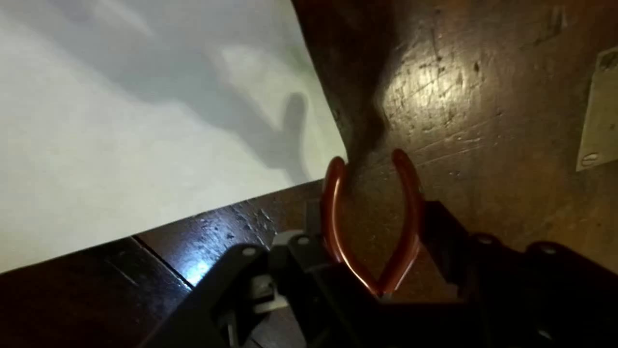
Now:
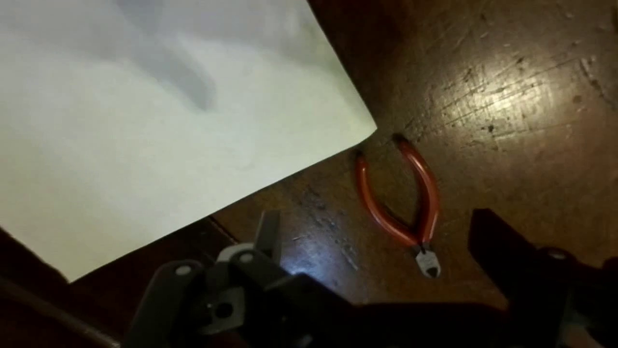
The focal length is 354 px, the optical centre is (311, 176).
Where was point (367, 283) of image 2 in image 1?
hidden
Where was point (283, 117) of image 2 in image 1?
[245, 141]
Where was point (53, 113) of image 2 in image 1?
out of view
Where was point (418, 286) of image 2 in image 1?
hidden
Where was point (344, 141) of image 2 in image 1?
[310, 173]
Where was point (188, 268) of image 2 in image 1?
on the gripper
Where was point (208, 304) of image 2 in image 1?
on the gripper
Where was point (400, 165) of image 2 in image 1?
[362, 200]
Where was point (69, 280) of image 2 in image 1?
out of view
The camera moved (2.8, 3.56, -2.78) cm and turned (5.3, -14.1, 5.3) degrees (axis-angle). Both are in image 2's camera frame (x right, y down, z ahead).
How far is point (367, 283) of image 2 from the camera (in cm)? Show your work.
In image 1: hidden, so can't triangulate
Depth ≈ 29.6 cm
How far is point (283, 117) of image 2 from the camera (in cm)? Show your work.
In image 1: (245, 141)
Lens distortion: small
Corrected for the turn = (245, 141) rotated by (-5.3, 14.1, -5.3) degrees = (332, 176)
Disparity in y = 176 − 117 = 59 px
Pixels from centre = 176 − 176 = 0 px
Depth = (focal length × move down − pixels from centre × move ahead) ÷ disparity = (354 × 3.56 − 0 × (-2.78)) ÷ 59 = (1260.24 − 0) ÷ 59 = 1260.24 ÷ 59 = 21.4 cm
